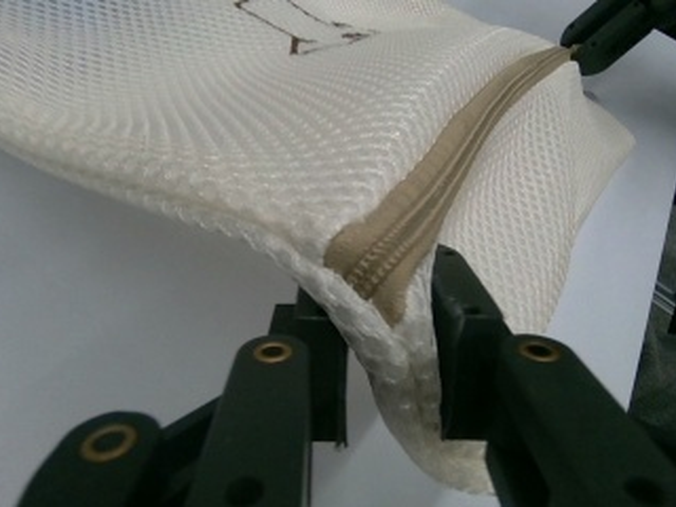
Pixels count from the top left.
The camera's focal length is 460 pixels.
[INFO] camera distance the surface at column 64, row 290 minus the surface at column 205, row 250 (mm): -22
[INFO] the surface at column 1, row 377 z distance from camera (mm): 123
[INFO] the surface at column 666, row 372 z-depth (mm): 265
